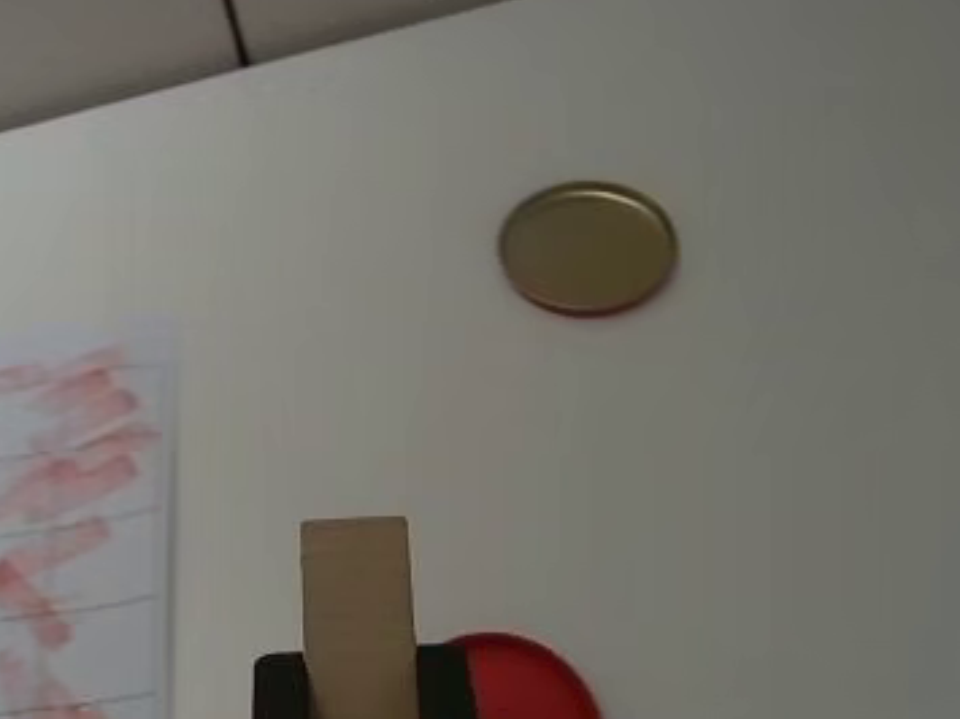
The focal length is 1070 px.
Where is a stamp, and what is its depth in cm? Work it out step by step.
Location: (361, 650)
Endpoints: (306, 666), (414, 660)
Span in pixels = sqrt((414 - 306)**2 + (666 - 660)**2) = 108 px
Actual span ~ 1.7 cm
Distance from the camera = focal length * actual span / span in pixels = 1070 * 1.7 / 108 = 16.8 cm
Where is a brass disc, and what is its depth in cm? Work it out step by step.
Location: (590, 250)
Endpoints: (498, 250), (680, 250)
Span in pixels = 680 - 498 = 182 px
Actual span ~ 6.7 cm
Distance from the camera = focal length * actual span / span in pixels = 1070 * 6.7 / 182 = 39.4 cm
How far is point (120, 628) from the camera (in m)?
0.349
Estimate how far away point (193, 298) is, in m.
0.424
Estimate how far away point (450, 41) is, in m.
0.488
